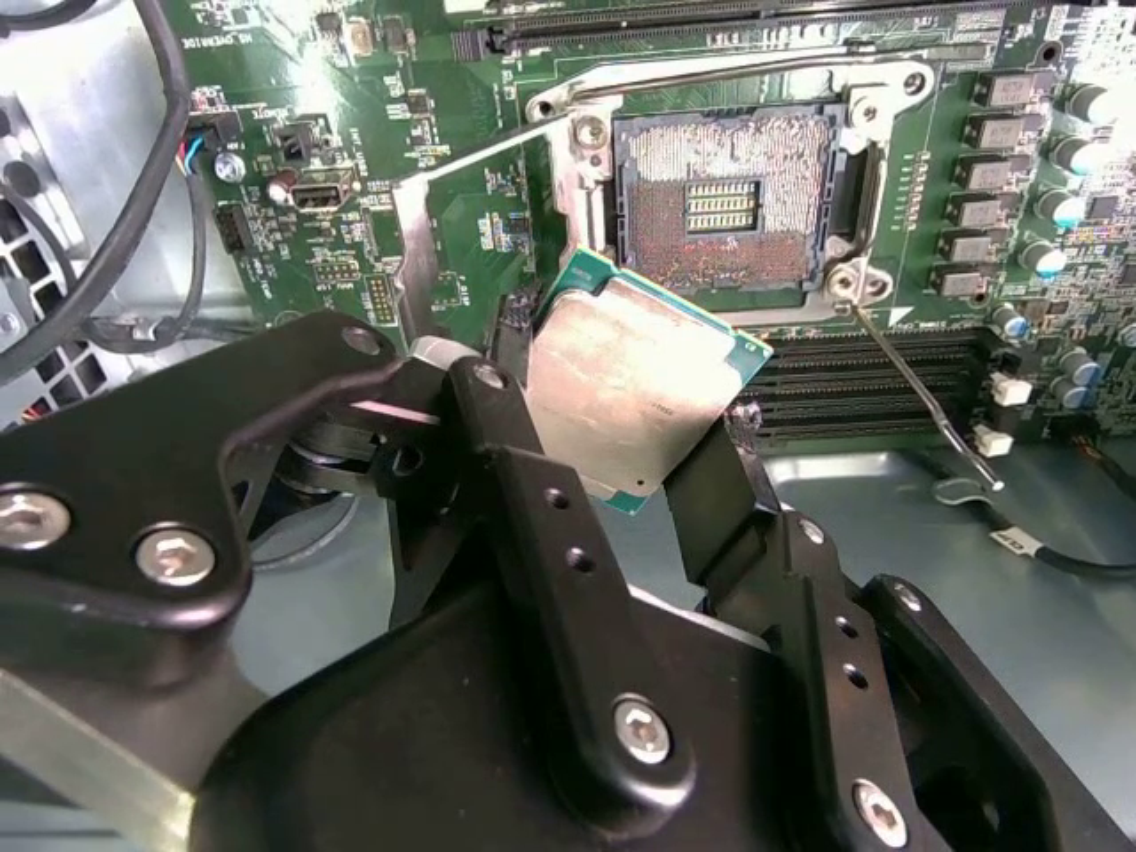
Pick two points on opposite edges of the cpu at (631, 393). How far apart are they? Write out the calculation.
Real span ~ 4.2 cm
Opposite edges: (531, 340), (705, 432)
Span in pixels = sqrt((705 - 531)**2 + (432 - 340)**2) = 197 px
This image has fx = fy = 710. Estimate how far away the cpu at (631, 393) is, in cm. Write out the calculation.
Distance from the camera = focal length * real span / span in pixels = 710 * 4.2 / 197 = 15.1 cm
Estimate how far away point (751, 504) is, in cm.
12.7
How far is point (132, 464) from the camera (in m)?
0.07
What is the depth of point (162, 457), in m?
0.07
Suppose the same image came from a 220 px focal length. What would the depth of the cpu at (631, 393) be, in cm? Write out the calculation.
Distance from the camera = focal length * real span / span in pixels = 220 * 4.2 / 197 = 4.7 cm
